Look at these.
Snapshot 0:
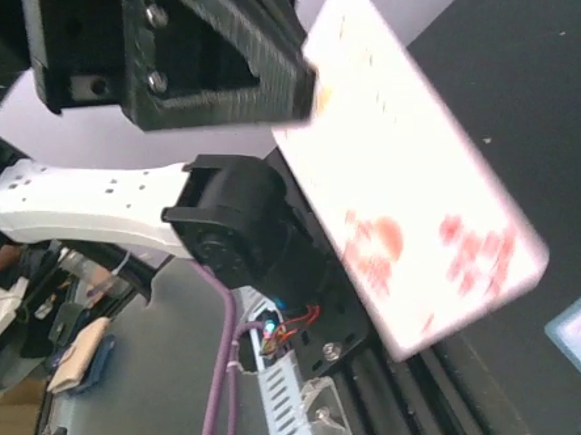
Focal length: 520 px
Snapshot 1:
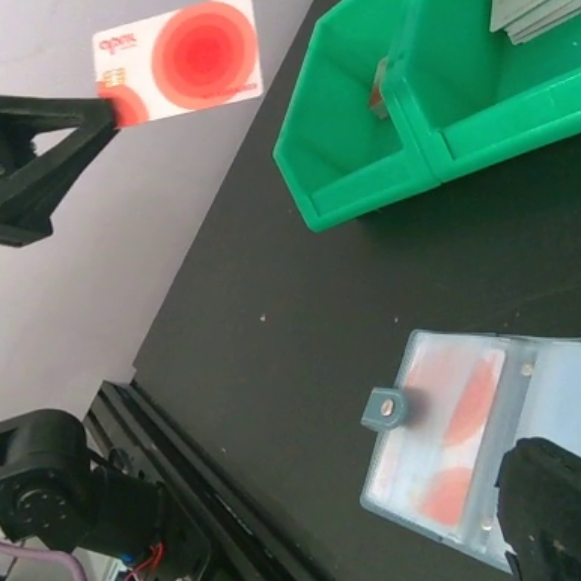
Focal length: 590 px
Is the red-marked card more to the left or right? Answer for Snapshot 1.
Left.
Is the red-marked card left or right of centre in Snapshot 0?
Right.
